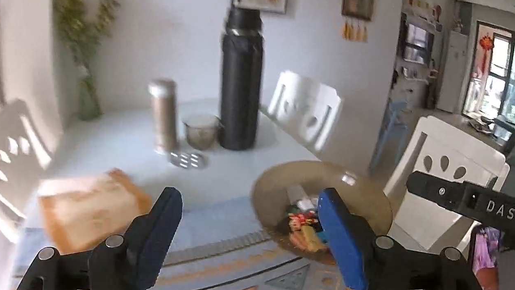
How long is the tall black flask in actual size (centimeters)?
Approx. 38.7 centimetres
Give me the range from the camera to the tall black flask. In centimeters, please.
Approx. 60.4 centimetres
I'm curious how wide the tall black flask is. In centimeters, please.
Approx. 10.5 centimetres
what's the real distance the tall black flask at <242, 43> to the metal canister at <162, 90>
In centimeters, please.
Approx. 23.1 centimetres
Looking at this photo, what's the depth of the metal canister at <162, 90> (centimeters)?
Approx. 60.9 centimetres
